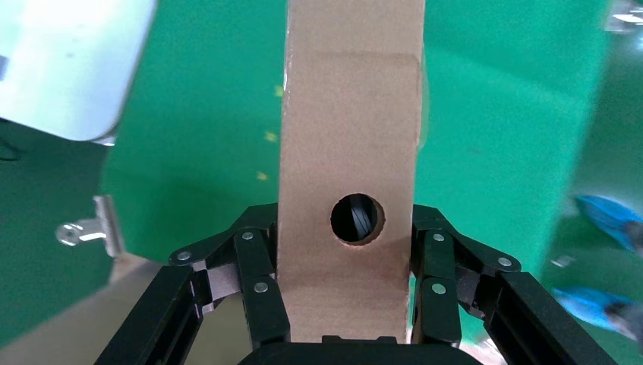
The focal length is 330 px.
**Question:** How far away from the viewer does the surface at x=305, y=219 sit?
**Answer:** The surface at x=305, y=219 appears at a camera distance of 121 millimetres.

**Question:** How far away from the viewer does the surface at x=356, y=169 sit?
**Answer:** The surface at x=356, y=169 appears at a camera distance of 121 millimetres.

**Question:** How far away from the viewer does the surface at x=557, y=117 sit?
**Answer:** The surface at x=557, y=117 appears at a camera distance of 424 millimetres.

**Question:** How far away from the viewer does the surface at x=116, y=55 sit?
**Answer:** The surface at x=116, y=55 appears at a camera distance of 744 millimetres.

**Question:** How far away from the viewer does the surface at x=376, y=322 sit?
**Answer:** The surface at x=376, y=322 appears at a camera distance of 124 millimetres.

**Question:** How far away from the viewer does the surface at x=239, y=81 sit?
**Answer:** The surface at x=239, y=81 appears at a camera distance of 421 millimetres.

